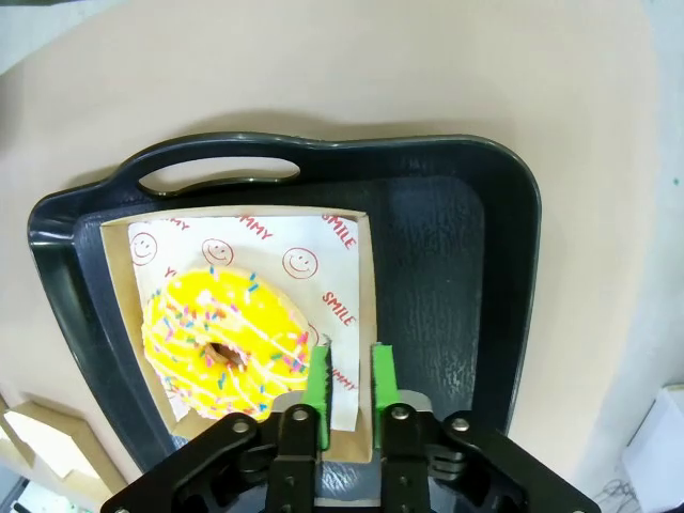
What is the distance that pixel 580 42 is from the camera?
0.433 feet

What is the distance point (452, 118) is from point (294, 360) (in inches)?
5.16

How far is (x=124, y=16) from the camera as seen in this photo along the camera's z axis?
153 mm

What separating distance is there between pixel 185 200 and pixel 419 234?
120 mm

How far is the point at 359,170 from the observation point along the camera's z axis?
16.3 centimetres

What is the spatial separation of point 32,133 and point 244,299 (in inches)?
7.67

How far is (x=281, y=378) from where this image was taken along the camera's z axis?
17.7 centimetres

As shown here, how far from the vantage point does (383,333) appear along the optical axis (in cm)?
20.4

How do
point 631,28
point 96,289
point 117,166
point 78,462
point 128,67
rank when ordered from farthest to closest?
point 78,462, point 96,289, point 117,166, point 128,67, point 631,28

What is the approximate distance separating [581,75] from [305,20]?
129 mm

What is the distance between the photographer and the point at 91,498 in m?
0.393

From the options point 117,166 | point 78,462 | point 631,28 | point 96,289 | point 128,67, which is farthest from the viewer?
point 78,462

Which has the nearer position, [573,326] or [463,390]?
[573,326]

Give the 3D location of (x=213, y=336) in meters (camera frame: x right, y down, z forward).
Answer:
(-0.062, 0.034, 0.174)

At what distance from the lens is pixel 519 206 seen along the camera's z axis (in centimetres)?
15.0

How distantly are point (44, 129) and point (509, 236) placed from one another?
0.915 ft

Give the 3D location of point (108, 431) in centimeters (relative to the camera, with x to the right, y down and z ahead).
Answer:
(-23.2, 16.4, 30.7)

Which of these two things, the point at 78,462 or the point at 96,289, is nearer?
the point at 96,289

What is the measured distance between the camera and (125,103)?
17.4 cm

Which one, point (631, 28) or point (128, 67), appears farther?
point (128, 67)

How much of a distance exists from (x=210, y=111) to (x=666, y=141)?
0.767 ft

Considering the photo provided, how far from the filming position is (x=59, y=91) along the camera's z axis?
6.84 inches

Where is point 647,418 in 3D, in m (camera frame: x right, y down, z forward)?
(1.400, 0.704, 1.277)
